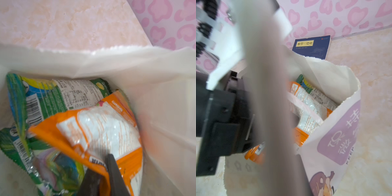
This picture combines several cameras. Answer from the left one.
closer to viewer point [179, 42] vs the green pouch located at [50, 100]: The green pouch located at [50, 100].
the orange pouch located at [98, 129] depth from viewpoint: 87 mm.
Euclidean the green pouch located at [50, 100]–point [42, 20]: 280 mm.
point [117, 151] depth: 98 mm.
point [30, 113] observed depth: 107 mm.
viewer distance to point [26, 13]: 282 mm.
